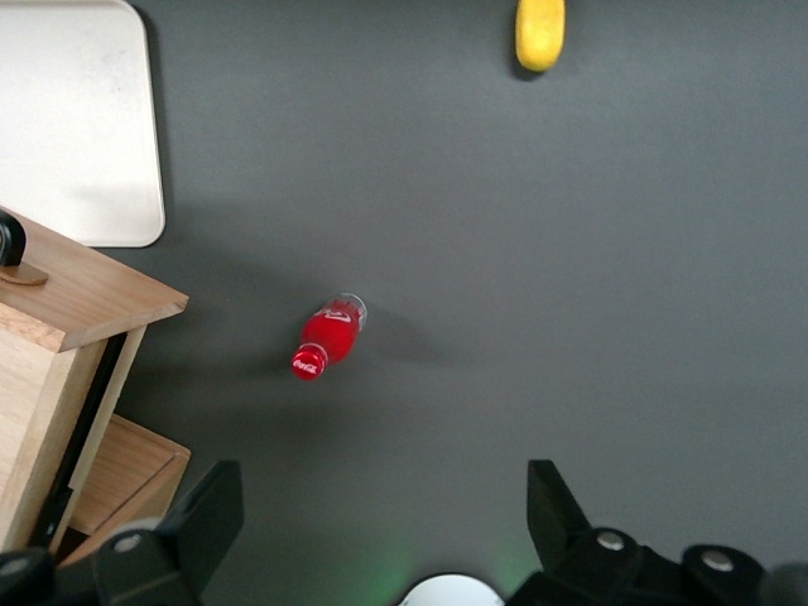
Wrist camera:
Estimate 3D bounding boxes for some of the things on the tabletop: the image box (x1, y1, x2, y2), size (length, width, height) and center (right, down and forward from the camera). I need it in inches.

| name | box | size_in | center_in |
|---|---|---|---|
| red coca-cola bottle | [292, 293, 367, 380] | [1.9, 1.6, 7.3] | [-2.8, 1.0, 20.1] |

